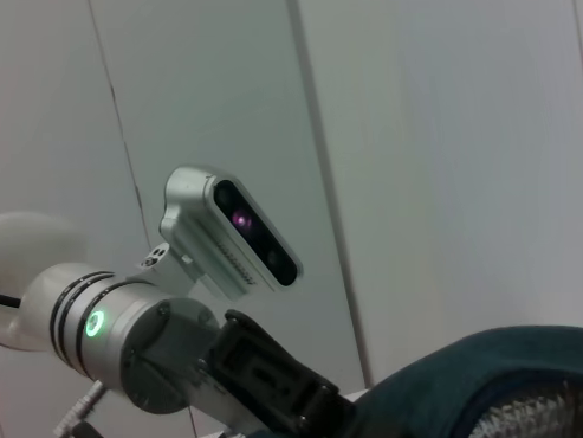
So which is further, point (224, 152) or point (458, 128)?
Point (224, 152).

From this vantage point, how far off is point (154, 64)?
1.35 m.

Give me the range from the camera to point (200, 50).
1.35 m.

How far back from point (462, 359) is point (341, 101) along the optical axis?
0.87 m.

